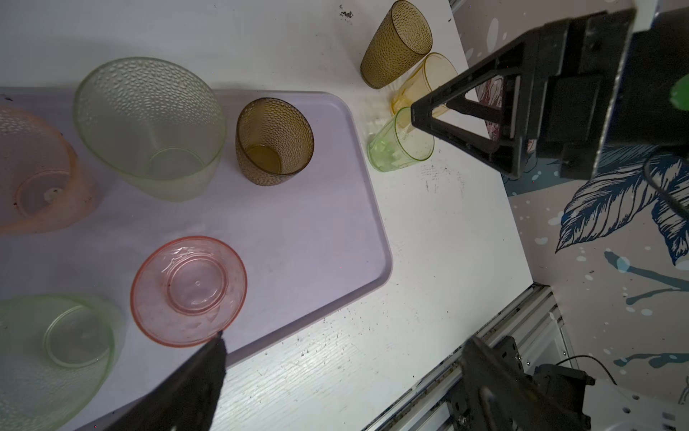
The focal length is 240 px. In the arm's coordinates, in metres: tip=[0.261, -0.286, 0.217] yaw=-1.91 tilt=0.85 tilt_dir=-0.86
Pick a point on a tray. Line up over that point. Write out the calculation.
Tray: at (305, 232)
Going straight down, the gripper lands at: (249, 302)
Offset right in the image ≈ 0.060 m
Offset up in the image ≈ 0.076 m
Image right, in the arm's axes = (cos(yaw), sin(yaw)) = (cos(-1.91), sin(-1.91)) = (-0.333, -0.943)
Image up, in the arm's axes = (-sin(yaw), cos(yaw)) = (0.943, -0.333)
Move = offset right · image right + offset up · image up = 0.060 · (-0.333, -0.943) + 0.076 · (0.943, -0.333) = (0.052, -0.082) m
Goal = tip + move = (0.261, -0.286) + (0.052, -0.082) = (0.313, -0.368) m
Length of the move = √(0.052² + (-0.082)²) = 0.097 m
Lined up before the move (within 0.02 m)? 0.097 ≥ 0.02, so no
